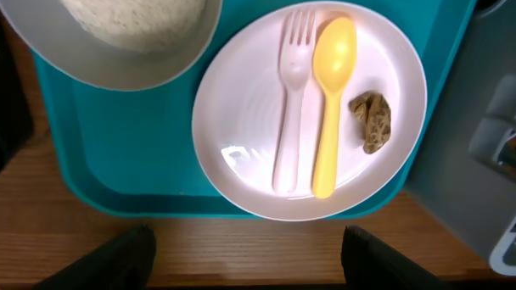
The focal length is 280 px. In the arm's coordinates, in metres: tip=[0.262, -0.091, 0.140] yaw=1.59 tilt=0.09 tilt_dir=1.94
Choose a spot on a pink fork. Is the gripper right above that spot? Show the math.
Pink fork: pixel (291, 103)
Where the gripper would land: (234, 107)
Offset right in the image ≈ 0.046 m
Offset up in the image ≈ 0.002 m
Image right, in the arm's axes = (cos(yaw), sin(yaw)) = (cos(1.59), sin(1.59)) = (-0.019, 1.000)
Image up, in the arm's axes = (-sin(yaw), cos(yaw)) = (-1.000, -0.019)
Move = offset right × image right + offset up × image up = 0.046 × (-0.019, 1.000) + 0.002 × (-1.000, -0.019) = (-0.003, 0.046) m
New position = tip + move = (0.262, -0.091) + (-0.003, 0.046) = (0.259, -0.045) m
Length of the move = √((-0.003)² + 0.046²) = 0.046 m
Lined up (within 0.02 m)? 0.046 ≥ 0.02, so no
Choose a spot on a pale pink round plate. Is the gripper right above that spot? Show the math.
Pale pink round plate: pixel (249, 129)
Where the gripper would land: (234, 107)
Offset right in the image ≈ 0.012 m
Offset up in the image ≈ -0.020 m
Image right, in the arm's axes = (cos(yaw), sin(yaw)) = (cos(1.59), sin(1.59)) = (-0.019, 1.000)
Image up, in the arm's axes = (-sin(yaw), cos(yaw)) = (-1.000, -0.019)
Move = offset right × image right + offset up × image up = 0.012 × (-0.019, 1.000) + (-0.020) × (-1.000, -0.019) = (0.020, 0.012) m
New position = tip + move = (0.262, -0.091) + (0.020, 0.012) = (0.282, -0.079) m
Length of the move = √(0.020² + 0.012²) = 0.023 m
Lined up (within 0.02 m)? 0.023 ≥ 0.02, so no
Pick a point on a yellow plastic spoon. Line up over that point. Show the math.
Yellow plastic spoon: pixel (333, 95)
Where the gripper would land: (234, 107)
Offset right in the image ≈ 0.078 m
Offset up in the image ≈ 0.010 m
Image right, in the arm's axes = (cos(yaw), sin(yaw)) = (cos(1.59), sin(1.59)) = (-0.019, 1.000)
Image up, in the arm's axes = (-sin(yaw), cos(yaw)) = (-1.000, -0.019)
Move = offset right × image right + offset up × image up = 0.078 × (-0.019, 1.000) + 0.010 × (-1.000, -0.019) = (-0.011, 0.078) m
New position = tip + move = (0.262, -0.091) + (-0.011, 0.078) = (0.251, -0.013) m
Length of the move = √((-0.011)² + 0.078²) = 0.079 m
Lined up before the move (within 0.02 m)? 0.079 ≥ 0.02, so no
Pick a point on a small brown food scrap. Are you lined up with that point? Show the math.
Small brown food scrap: pixel (372, 120)
Where the gripper would land: (234, 107)
Offset right in the image ≈ 0.108 m
Offset up in the image ≈ -0.006 m
Image right, in the arm's axes = (cos(yaw), sin(yaw)) = (cos(1.59), sin(1.59)) = (-0.019, 1.000)
Image up, in the arm's axes = (-sin(yaw), cos(yaw)) = (-1.000, -0.019)
Move = offset right × image right + offset up × image up = 0.108 × (-0.019, 1.000) + (-0.006) × (-1.000, -0.019) = (0.004, 0.108) m
New position = tip + move = (0.262, -0.091) + (0.004, 0.108) = (0.266, 0.017) m
Length of the move = √(0.004² + 0.108²) = 0.108 m
Lined up (within 0.02 m)? 0.108 ≥ 0.02, so no
